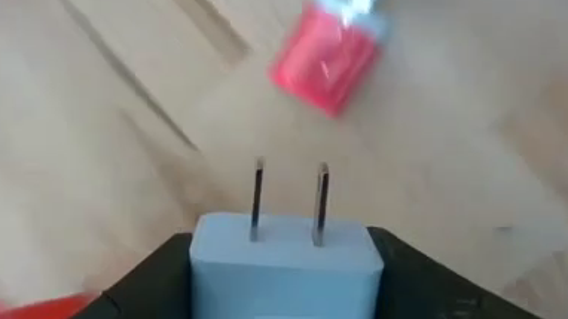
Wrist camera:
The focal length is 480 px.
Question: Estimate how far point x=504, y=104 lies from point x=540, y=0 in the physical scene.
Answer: 36 mm

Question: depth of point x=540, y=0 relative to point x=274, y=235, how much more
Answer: 79 mm

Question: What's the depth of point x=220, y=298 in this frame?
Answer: 84 mm

